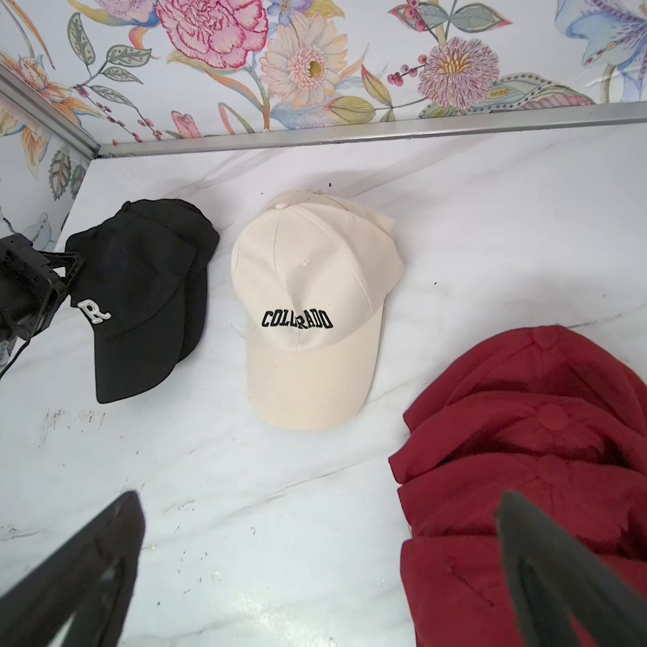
the depth at the black cap located at x=127, y=288?
~0.444 m
Quick one: is the black cap located at x=127, y=288 leftward of the tool tip? Return a boolean.
True
